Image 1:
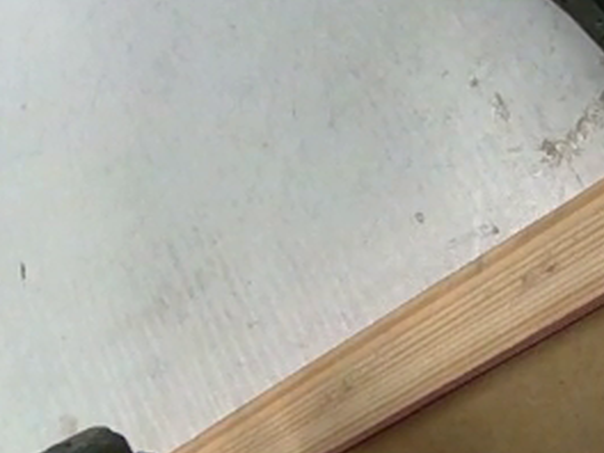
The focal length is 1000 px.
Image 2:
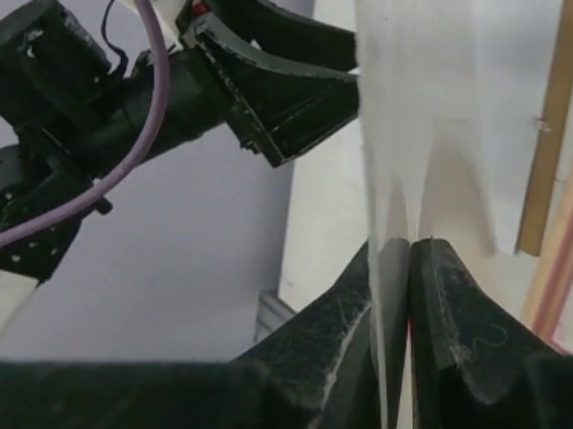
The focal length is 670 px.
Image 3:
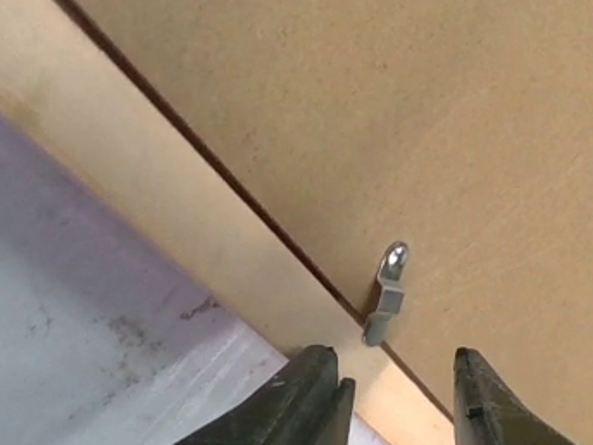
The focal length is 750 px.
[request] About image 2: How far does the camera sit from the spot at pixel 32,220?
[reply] The depth of the spot at pixel 32,220 is 17.6 inches.
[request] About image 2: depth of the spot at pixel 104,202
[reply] The estimated depth of the spot at pixel 104,202 from the camera is 18.4 inches.
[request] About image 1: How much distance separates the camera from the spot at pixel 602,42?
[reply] The spot at pixel 602,42 has a depth from the camera of 5.0 inches.
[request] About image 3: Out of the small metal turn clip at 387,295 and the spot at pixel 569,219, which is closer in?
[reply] Of the small metal turn clip at 387,295 and the spot at pixel 569,219, the shallower in depth is the small metal turn clip at 387,295.
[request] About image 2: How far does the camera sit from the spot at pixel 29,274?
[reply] The range from the camera to the spot at pixel 29,274 is 18.6 inches.
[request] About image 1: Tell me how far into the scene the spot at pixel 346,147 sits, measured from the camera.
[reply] The spot at pixel 346,147 sits 7.8 inches from the camera.
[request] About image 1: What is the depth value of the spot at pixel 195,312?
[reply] The spot at pixel 195,312 sits 8.6 inches from the camera.
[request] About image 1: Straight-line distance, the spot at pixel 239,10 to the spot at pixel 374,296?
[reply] The spot at pixel 239,10 and the spot at pixel 374,296 are 2.6 inches apart.
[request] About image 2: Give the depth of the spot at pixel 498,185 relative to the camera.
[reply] Relative to the camera, the spot at pixel 498,185 sits at a depth of 21.5 inches.
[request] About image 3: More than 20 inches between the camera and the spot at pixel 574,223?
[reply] no
